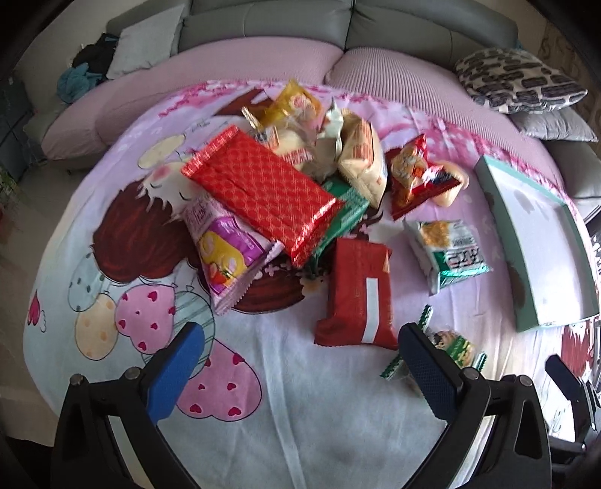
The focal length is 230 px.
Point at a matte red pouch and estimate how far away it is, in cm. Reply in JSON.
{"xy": [357, 293], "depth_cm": 17.2}
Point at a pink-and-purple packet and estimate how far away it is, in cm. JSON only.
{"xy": [229, 256], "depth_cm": 17.3}
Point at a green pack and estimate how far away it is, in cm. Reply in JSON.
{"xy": [342, 218], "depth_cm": 19.9}
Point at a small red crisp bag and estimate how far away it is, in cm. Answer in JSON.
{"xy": [417, 177], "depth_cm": 20.4}
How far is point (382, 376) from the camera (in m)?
0.165
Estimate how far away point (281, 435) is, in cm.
14.5
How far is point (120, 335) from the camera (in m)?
0.170
